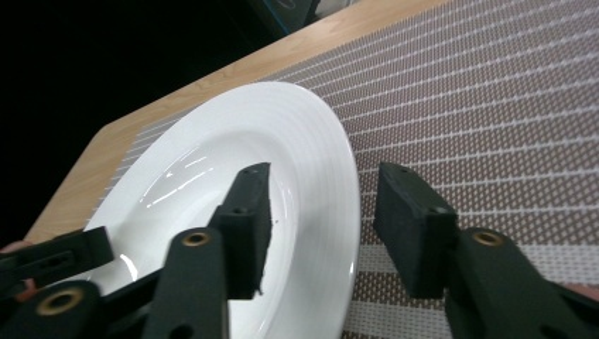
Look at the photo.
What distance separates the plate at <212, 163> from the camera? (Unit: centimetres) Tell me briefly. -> The plate at <212, 163> appears at a camera distance of 20.0 centimetres.
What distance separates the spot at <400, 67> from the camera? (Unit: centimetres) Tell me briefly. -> The spot at <400, 67> appears at a camera distance of 17.6 centimetres.
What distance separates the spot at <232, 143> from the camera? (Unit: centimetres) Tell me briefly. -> The spot at <232, 143> appears at a camera distance of 18.7 centimetres.
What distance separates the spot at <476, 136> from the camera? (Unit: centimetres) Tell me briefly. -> The spot at <476, 136> appears at a camera distance of 12.7 centimetres.
